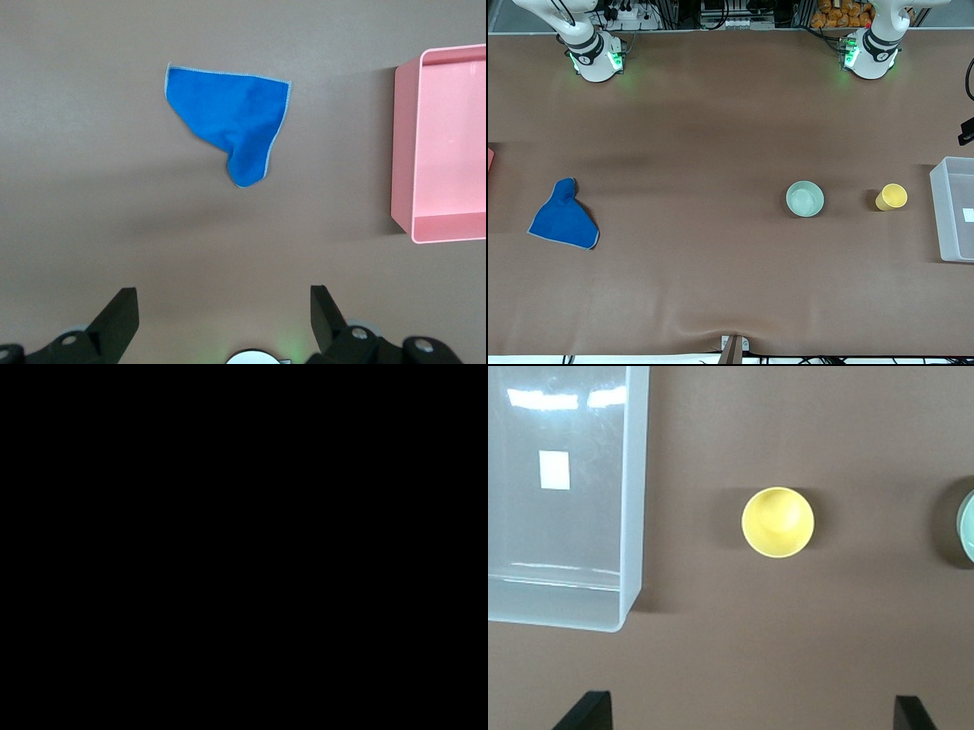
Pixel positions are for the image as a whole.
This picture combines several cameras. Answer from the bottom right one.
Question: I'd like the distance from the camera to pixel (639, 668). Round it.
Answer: 0.66 m.

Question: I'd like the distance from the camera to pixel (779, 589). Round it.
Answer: 0.62 m.

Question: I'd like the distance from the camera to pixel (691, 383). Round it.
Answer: 0.57 m.

